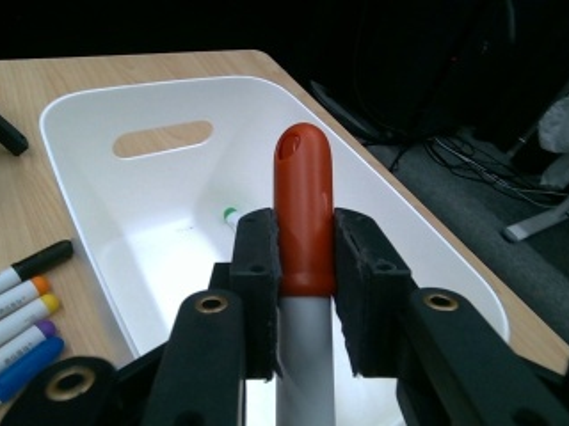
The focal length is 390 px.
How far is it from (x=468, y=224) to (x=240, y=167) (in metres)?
1.467

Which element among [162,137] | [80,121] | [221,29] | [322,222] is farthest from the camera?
[221,29]

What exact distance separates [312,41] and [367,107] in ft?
1.335

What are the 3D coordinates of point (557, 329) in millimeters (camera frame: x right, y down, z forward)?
(922, 394, 1329)

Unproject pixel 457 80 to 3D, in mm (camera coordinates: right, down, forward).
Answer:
(712, -546, 1608)

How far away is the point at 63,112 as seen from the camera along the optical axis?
0.234 m

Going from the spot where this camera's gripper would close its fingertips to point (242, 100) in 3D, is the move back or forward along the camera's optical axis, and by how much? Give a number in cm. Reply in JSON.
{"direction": "forward", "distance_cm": 19.8}

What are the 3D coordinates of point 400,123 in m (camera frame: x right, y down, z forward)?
(0.505, -0.391, 1.696)

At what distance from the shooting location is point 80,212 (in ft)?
0.927

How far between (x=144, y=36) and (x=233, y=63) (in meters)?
0.681

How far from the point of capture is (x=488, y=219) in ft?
5.403

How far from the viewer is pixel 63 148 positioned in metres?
0.243

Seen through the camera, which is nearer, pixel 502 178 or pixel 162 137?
pixel 162 137

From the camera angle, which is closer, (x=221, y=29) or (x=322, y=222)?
(x=322, y=222)

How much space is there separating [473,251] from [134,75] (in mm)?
1375

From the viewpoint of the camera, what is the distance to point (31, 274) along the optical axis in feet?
0.954

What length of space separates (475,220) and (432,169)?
1.024ft

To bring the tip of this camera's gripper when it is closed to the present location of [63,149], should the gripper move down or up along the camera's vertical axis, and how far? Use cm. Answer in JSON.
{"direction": "up", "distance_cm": 4.7}

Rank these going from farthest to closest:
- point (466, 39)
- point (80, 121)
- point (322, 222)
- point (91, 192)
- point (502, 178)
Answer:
1. point (502, 178)
2. point (466, 39)
3. point (91, 192)
4. point (80, 121)
5. point (322, 222)

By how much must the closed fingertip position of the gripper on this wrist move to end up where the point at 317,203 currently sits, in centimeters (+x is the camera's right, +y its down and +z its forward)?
(0.3, -0.9, -1.2)

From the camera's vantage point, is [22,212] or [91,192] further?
[22,212]

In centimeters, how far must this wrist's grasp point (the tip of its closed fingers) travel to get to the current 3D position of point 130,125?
21.0

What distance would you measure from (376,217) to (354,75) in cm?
155.1

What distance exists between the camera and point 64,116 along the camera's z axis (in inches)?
9.29

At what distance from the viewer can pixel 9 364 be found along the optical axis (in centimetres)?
24.4

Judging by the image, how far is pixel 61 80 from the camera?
47.7 cm

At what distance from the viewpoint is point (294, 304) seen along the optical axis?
0.311ft
